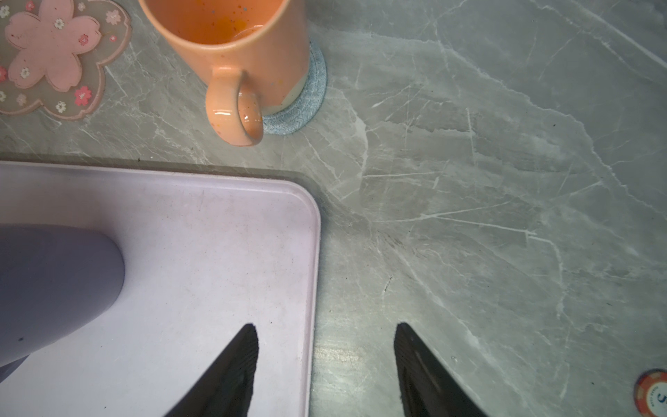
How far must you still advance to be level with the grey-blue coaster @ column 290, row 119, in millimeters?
161
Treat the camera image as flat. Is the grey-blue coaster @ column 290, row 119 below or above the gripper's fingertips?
above
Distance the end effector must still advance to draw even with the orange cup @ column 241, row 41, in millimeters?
82
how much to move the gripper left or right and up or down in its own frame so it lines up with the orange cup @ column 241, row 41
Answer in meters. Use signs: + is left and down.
(0.041, -0.102)
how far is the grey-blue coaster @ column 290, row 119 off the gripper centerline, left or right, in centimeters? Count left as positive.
2.9
